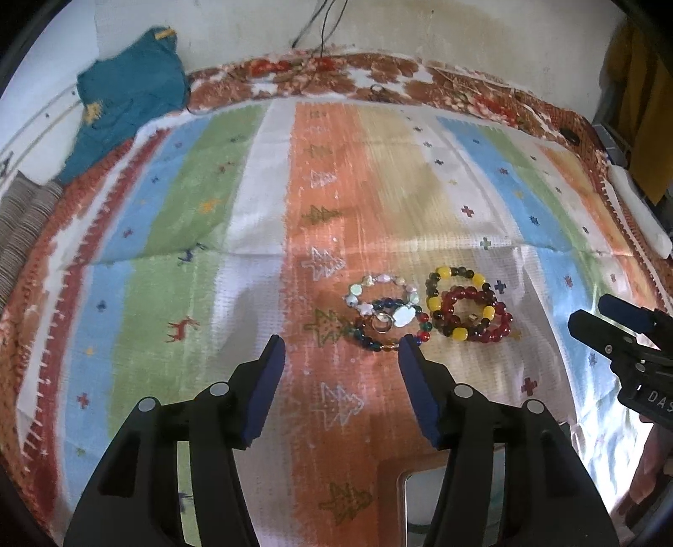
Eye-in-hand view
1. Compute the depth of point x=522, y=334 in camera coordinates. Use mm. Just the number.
219
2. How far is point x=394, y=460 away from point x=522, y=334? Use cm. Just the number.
18
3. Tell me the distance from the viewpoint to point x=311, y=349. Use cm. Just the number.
21
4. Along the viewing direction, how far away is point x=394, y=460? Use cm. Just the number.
16
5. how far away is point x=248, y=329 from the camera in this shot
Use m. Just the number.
0.21
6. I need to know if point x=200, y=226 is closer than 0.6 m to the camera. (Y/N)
Y
